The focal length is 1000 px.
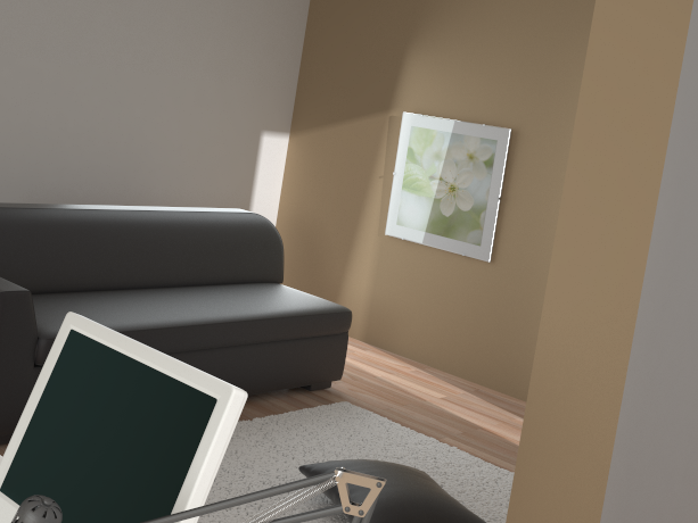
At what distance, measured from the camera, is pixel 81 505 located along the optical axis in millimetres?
1691

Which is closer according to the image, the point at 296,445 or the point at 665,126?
the point at 665,126

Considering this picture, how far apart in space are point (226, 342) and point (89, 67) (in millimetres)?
2039

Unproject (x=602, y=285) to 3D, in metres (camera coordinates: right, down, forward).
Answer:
(0.63, 0.06, 2.57)

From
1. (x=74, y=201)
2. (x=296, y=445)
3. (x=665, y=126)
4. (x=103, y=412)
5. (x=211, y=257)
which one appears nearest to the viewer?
(x=103, y=412)

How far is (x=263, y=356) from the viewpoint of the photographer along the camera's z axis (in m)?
5.09

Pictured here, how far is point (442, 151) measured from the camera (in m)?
6.31

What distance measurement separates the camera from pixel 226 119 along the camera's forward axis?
670cm

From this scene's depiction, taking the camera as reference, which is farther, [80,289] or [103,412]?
[80,289]

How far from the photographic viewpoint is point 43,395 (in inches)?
72.2

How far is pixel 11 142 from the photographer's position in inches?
217

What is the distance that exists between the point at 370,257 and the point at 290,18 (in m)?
1.78

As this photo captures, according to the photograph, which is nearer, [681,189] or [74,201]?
[681,189]

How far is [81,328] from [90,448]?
0.23 m

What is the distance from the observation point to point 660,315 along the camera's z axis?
8.61 feet

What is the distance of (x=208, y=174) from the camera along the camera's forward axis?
670 cm

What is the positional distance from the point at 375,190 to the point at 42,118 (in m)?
2.24

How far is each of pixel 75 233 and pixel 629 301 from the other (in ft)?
10.1

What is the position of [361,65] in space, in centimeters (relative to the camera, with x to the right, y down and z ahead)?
(9, -134, 676)

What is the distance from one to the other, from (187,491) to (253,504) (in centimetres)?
238

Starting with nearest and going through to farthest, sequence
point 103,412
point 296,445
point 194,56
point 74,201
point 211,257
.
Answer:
point 103,412 → point 296,445 → point 211,257 → point 74,201 → point 194,56

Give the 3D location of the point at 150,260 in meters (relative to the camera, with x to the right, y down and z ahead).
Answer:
(-1.02, 0.00, 5.16)

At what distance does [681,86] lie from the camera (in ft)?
8.00
